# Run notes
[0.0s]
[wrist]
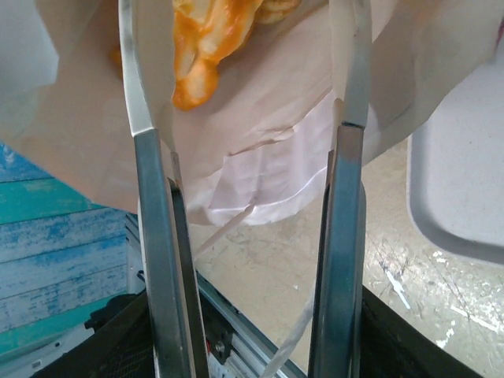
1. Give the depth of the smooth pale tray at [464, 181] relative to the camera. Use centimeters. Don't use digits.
nineteen centimetres
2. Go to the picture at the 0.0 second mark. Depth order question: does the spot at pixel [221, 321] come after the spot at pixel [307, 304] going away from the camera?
yes
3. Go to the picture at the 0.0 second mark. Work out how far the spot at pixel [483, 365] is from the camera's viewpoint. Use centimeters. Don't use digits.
twenty centimetres
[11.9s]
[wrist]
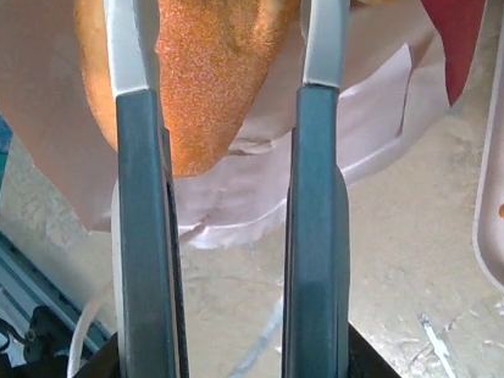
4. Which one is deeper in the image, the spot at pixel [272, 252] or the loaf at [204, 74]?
the spot at pixel [272, 252]
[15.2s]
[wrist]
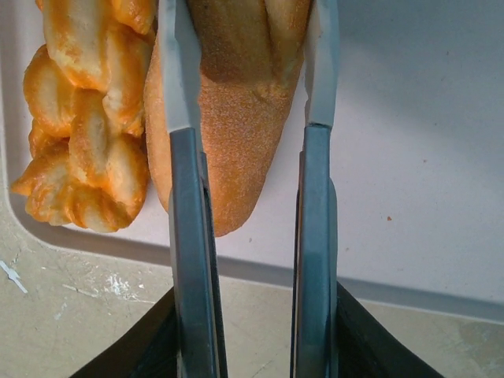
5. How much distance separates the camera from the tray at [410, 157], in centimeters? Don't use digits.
nineteen centimetres
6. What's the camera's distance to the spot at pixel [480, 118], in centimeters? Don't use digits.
eighteen centimetres
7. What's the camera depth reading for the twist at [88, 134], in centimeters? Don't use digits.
sixteen centimetres
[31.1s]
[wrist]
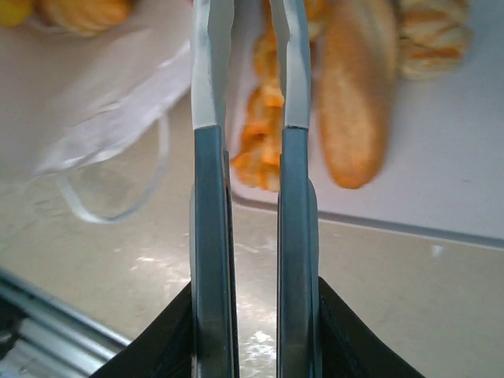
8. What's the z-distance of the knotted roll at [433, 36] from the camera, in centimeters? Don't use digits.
twenty-six centimetres
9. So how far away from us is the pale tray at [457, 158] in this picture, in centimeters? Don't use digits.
thirty centimetres
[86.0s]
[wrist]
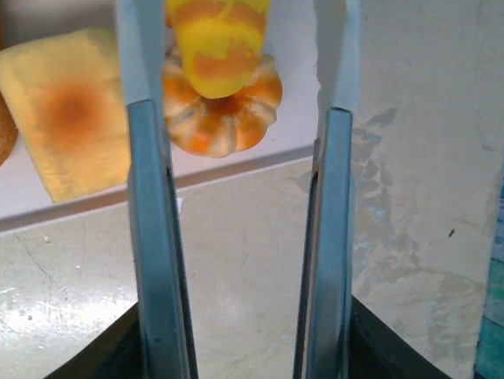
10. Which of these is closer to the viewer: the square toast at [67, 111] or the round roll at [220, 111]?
the square toast
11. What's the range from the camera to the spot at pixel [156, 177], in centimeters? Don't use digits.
eight centimetres
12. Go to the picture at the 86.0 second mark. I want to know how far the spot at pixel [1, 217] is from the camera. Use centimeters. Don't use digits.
twenty-three centimetres
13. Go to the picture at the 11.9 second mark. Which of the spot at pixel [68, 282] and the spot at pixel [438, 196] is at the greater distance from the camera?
the spot at pixel [68, 282]
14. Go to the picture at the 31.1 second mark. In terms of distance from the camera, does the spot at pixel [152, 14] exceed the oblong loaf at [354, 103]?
yes
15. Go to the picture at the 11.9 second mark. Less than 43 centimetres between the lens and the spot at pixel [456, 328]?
yes
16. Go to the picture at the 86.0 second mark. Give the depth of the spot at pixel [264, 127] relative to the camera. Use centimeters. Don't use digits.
twenty-four centimetres
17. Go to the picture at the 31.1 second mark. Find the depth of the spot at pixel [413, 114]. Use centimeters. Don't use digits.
thirty centimetres
